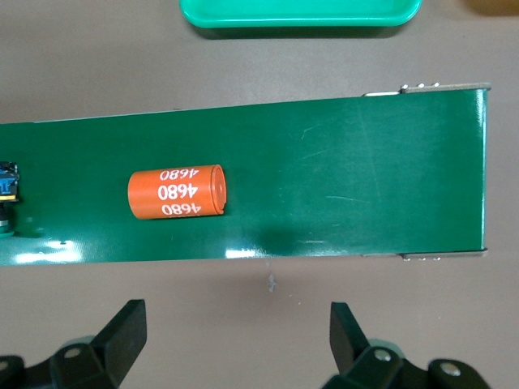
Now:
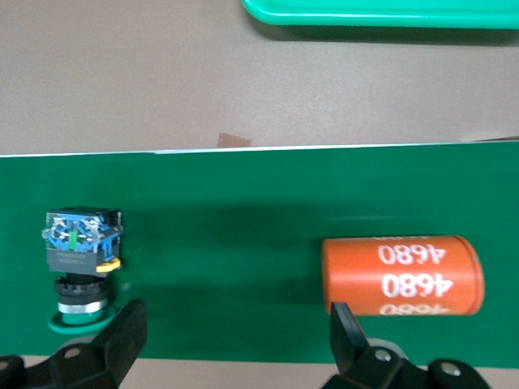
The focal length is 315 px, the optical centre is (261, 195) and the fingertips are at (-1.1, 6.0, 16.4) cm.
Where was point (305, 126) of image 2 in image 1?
[234, 100]
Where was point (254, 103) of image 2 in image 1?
[197, 85]
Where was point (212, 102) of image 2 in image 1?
[166, 85]
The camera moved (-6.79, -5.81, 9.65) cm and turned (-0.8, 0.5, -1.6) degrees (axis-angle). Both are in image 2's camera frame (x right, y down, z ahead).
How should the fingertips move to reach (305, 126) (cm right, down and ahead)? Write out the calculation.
In image 1: (234, 100)
Lens distortion: small
With the camera's turn undone = (234, 100) rotated by (0.8, -0.5, 1.6) degrees = (234, 94)
Disparity in x = 234 - 305 = -71 px
Pixels from centre = 234 - 261 = -27 px
Depth = (focal length * move right - pixels from centre * move ahead) / disparity = (315 * (-6.79) - (-27) * 9.65) / (-71) = (-2138.85 - (-260.55)) / (-71) = -1878.3 / (-71) = 26.5 cm
Right of the camera = (x - centre x) * depth / focal length = (305 - 261) * 26.5 / 315 = 3.7 cm
Down from the camera = (y - centre y) * depth / focal length = (126 - 195) * 26.5 / 315 = -5.8 cm
Offset = (right, down, depth) - fingertips = (3.7, -5.8, 26.5) - (-1.1, 6.0, 16.4) = (4.8, -11.8, 10.1) cm
Between the fingers? no
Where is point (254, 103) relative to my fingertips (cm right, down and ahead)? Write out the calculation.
In image 1: (197, 85)
Lens distortion: small
With the camera's turn undone = (197, 85) rotated by (0.8, -0.5, 1.6) degrees = (197, 78)
Disparity in x = 197 - 254 = -57 px
Pixels from centre = 197 - 261 = -64 px
Depth = (focal length * move right - pixels from centre * move ahead) / disparity = (315 * (-6.79) - (-64) * 9.65) / (-57) = (-2138.85 - (-617.6)) / (-57) = -1521.25 / (-57) = 26.7 cm
Right of the camera = (x - centre x) * depth / focal length = (254 - 261) * 26.7 / 315 = -0.6 cm
Down from the camera = (y - centre y) * depth / focal length = (103 - 195) * 26.7 / 315 = -7.8 cm
Offset = (right, down, depth) - fingertips = (-0.6, -7.8, 26.7) - (-1.1, 6.0, 16.4) = (0.5, -13.8, 10.3) cm
Between the fingers? no
